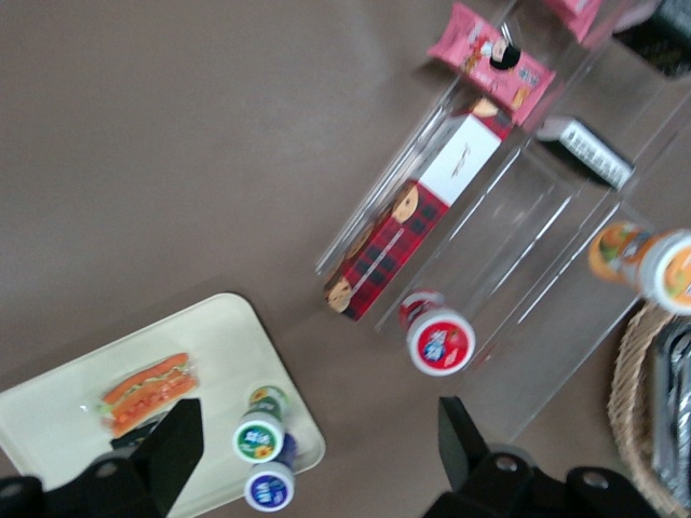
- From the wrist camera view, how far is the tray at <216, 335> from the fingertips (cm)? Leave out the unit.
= 40.4
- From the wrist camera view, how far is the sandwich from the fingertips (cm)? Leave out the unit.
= 39.9
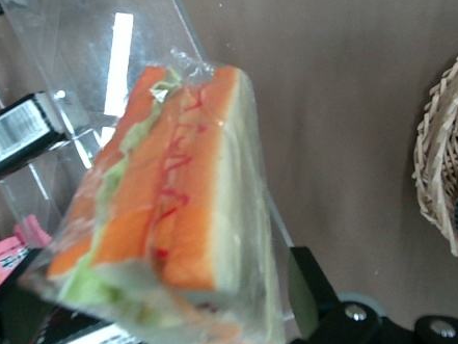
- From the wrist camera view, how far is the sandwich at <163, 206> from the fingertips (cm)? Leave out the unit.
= 6.2
